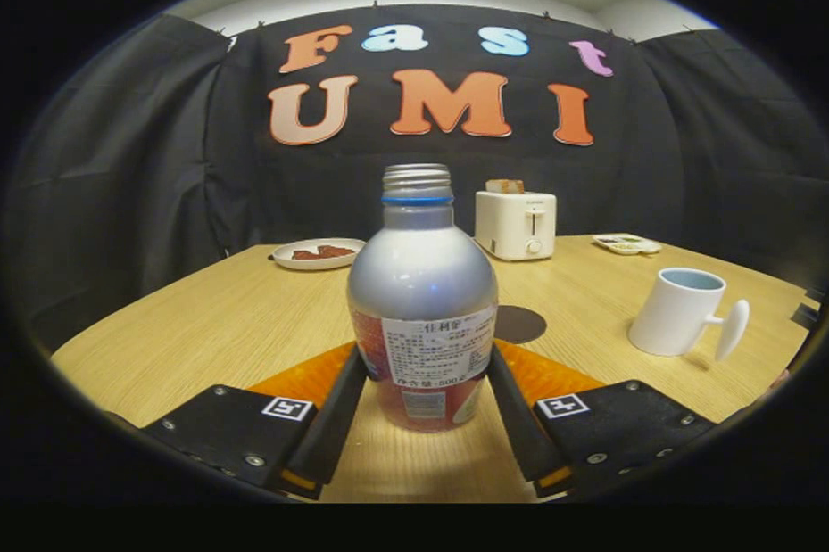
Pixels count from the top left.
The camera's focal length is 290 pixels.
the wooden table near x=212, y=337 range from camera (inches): 9.2
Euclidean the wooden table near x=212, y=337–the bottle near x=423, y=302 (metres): 0.269
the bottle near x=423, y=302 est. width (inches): 2.2
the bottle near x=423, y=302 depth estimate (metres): 0.094
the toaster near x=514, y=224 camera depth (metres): 0.465
